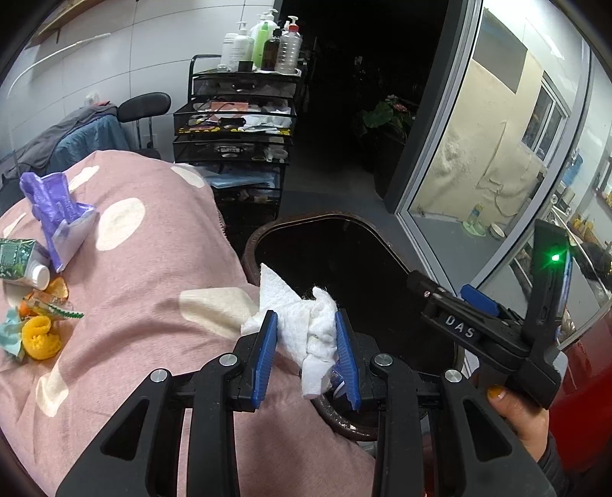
how about the pink spotted blanket at column 153, row 268, is it farther than 40 centimetres from the camera
A. Yes
B. No

B

distance the brown bin at column 264, row 233 and the spot at column 494, row 244
A. 321.8 centimetres
B. 151.6 centimetres
C. 220.9 centimetres

C

Please compute the straight-line distance between the crumpled white tissue at column 302, row 325 and the pink spotted blanket at column 153, row 268.
A. 23.8 centimetres
B. 7.4 centimetres
C. 13.3 centimetres
D. 4.1 centimetres

C

For this image, determine the depth of the spot at column 229, row 378.
A. 6.8 centimetres
B. 12.7 centimetres

A

Is the spot at column 108, row 312 nearer the camera than the brown bin at column 264, row 233, or is it the reverse?
A. the spot at column 108, row 312
B. the brown bin at column 264, row 233

A

